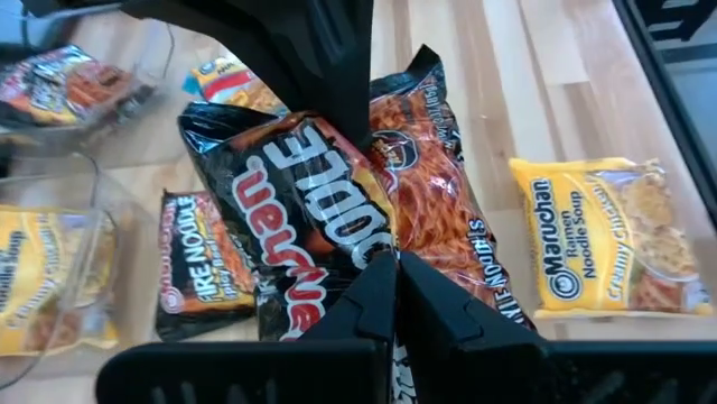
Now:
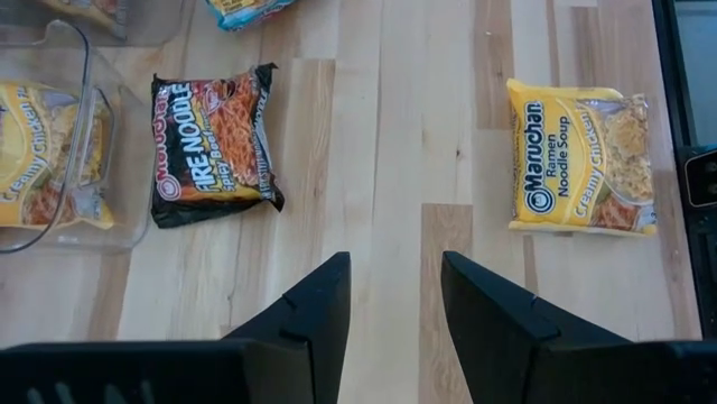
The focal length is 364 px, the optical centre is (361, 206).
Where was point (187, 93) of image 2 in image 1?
[192, 204]
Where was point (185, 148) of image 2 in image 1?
[188, 259]
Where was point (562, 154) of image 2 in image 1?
[581, 231]
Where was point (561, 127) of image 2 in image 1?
[574, 202]
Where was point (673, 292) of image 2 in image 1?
out of view
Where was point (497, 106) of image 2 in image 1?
[503, 186]
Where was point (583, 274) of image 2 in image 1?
hidden
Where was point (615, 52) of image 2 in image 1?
[617, 120]
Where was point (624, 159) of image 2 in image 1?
[652, 231]
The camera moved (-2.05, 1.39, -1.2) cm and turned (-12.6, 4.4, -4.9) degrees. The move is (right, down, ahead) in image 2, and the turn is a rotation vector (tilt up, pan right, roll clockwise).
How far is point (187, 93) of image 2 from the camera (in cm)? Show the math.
Same point in image 1: (192, 204)
Lens distortion: small
With the camera's turn undone = (192, 204) rotated by (12.6, -4.4, 4.9) degrees = (155, 104)
Parallax in x = 155 - 187 = -32 px
Pixels from centre = 155 - 361 = -206 px
Depth = (focal length × move right - pixels from centre × move ahead) / parallax = (364 × (-2.05) - (-206) × (-1.2)) / (-32) = (-746.2 - 247.2) / (-32) = -993.4 / (-32) = 31.0 cm
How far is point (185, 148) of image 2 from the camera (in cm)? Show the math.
Same point in image 1: (188, 259)
Lens distortion: small
With the camera's turn undone = (188, 259) rotated by (12.6, -4.4, 4.9) degrees = (152, 162)
Parallax in x = 152 - 185 = -33 px
Pixels from centre = 152 - 361 = -209 px
Depth = (focal length × move right - pixels from centre × move ahead) / parallax = (364 × (-2.05) - (-209) × (-1.2)) / (-33) = (-746.2 - 250.8) / (-33) = -997 / (-33) = 30.2 cm
